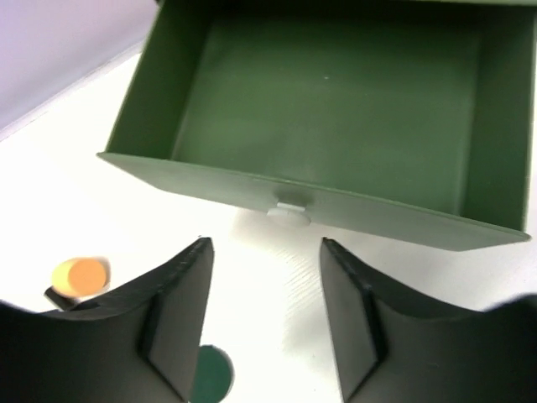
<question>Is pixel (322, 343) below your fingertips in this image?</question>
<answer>Yes.</answer>
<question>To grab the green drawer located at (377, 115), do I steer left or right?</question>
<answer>Right.</answer>
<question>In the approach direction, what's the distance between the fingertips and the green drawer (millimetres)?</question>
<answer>Approximately 84 millimetres.</answer>
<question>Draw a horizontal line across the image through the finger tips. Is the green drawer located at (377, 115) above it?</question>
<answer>Yes.</answer>
